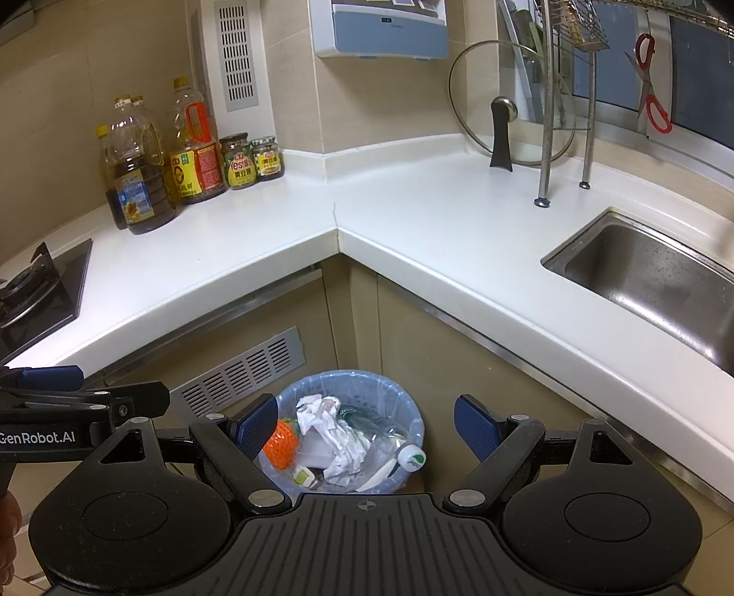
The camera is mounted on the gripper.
Where along the depth axis is pixel 425,339, counting from the camera?
=> 44.6 cm
How far apart, point to point, are pixel 310,321 and pixel 428,438?
=> 27.7 cm
Which of the two, pixel 481,426 or pixel 569,250, is further from the camera?
=> pixel 569,250
i need the depth for pixel 180,300
=> 36.1 cm
